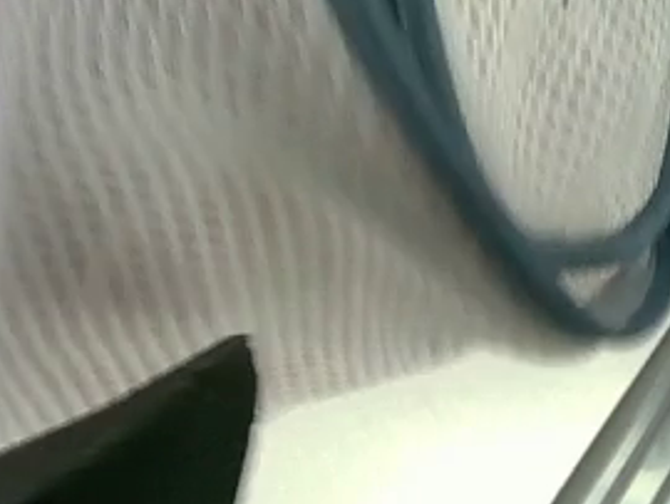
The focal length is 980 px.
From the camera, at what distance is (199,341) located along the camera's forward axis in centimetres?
16.0

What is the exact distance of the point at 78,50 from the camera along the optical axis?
14.1 cm

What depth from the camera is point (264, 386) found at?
0.166 meters

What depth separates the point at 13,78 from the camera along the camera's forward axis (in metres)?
0.144

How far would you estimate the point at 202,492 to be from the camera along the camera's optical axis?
0.435 feet

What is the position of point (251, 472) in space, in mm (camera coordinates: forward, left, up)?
(284, 22, -62)

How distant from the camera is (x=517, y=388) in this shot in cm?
36.0

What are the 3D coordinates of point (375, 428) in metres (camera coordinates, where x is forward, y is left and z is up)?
(0.315, -0.014, -0.056)

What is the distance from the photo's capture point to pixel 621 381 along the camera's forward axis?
40.8 cm

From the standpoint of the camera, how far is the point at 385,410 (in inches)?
12.49

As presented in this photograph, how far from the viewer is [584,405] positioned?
1.276 ft
